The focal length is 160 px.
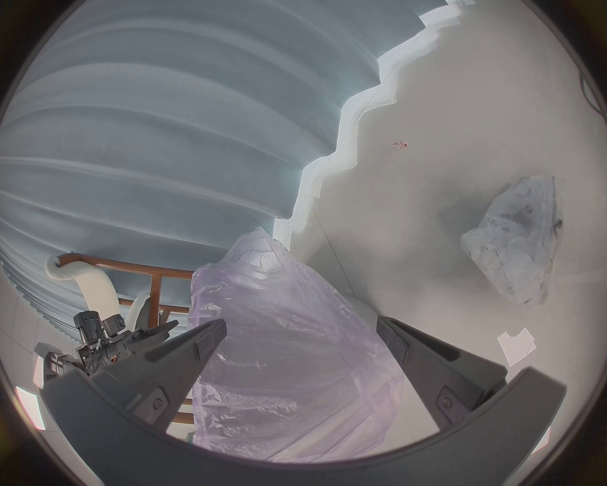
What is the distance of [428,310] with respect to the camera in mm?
170

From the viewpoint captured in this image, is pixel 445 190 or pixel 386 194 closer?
pixel 445 190

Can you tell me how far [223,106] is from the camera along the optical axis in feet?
0.830

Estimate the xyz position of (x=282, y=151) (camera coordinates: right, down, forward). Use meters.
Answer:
(-0.054, -0.239, 0.386)

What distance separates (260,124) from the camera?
0.996 feet

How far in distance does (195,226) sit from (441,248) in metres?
0.575

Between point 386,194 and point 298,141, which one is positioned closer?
point 386,194

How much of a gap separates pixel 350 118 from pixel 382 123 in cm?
12.0

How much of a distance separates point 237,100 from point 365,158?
0.942 ft

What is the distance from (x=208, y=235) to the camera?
46.7cm

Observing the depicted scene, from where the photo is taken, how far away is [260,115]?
0.282 metres

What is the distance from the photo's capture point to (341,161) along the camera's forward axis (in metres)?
0.366

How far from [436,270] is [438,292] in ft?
0.095

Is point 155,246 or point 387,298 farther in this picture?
point 155,246

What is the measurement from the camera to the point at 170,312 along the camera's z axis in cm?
56.0

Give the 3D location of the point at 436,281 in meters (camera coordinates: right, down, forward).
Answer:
(0.171, 0.048, 0.170)

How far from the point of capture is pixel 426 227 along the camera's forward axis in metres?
0.191

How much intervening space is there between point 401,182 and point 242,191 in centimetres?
35.6

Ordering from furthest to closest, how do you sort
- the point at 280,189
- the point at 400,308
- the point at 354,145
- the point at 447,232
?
the point at 280,189
the point at 354,145
the point at 400,308
the point at 447,232

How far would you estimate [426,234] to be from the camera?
0.624 feet

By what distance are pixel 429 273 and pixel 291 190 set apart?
0.388 meters

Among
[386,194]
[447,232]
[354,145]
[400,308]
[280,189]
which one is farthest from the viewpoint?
[280,189]

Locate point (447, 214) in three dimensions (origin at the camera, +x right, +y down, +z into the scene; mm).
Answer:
(188, -37, 166)
